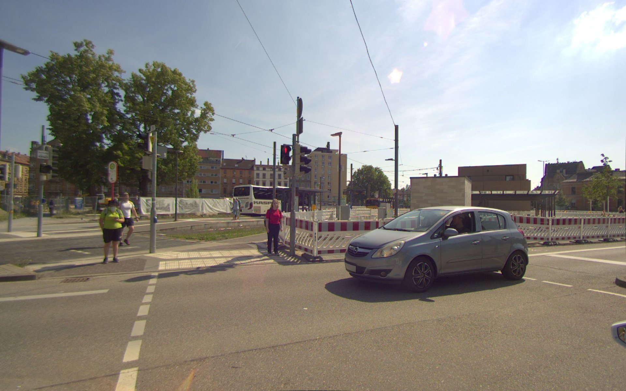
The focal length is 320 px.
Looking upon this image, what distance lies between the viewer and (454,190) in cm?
1630

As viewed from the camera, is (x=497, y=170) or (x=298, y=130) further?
(x=497, y=170)

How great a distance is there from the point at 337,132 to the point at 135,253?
32.3 feet

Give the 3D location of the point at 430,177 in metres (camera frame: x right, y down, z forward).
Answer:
(6.04, -1.02, 16.90)

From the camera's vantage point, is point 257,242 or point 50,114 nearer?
point 257,242

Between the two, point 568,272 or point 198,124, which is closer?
point 568,272

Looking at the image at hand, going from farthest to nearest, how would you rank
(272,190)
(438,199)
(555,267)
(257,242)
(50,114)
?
(50,114) > (272,190) > (438,199) > (257,242) > (555,267)

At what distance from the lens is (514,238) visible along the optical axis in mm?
6517

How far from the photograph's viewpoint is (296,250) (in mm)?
9907

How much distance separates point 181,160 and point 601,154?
45809mm

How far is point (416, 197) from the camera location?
1726cm

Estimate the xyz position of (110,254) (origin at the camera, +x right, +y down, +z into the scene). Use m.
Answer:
(-5.15, 1.38, 8.09)

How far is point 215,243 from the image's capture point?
1095 centimetres

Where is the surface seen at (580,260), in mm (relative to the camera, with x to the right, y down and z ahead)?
(6977, 1574, 8445)

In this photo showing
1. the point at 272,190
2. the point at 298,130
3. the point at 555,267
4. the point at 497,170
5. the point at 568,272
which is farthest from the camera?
the point at 497,170

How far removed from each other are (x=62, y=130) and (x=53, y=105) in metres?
4.04

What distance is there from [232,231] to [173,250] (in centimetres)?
693

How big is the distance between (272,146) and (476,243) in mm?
26201

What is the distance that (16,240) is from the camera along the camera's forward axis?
38.7 feet

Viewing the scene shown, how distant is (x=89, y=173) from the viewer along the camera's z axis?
39.1 m

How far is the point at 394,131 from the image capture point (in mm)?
23700

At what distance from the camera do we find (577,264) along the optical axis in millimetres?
7864

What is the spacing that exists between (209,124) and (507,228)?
167 feet
